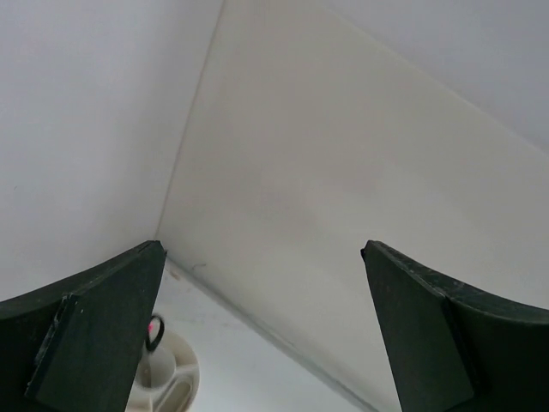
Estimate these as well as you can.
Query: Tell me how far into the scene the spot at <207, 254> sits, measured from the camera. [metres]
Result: The depth is 0.705 metres.
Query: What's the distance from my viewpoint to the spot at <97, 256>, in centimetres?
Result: Close to 55.4 centimetres.
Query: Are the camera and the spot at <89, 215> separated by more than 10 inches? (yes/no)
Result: yes
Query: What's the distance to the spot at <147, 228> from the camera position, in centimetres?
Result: The depth is 67.6 centimetres.
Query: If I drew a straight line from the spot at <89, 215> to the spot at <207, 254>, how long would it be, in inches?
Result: About 10.9 inches apart.
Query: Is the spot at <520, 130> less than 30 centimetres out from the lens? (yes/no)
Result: no
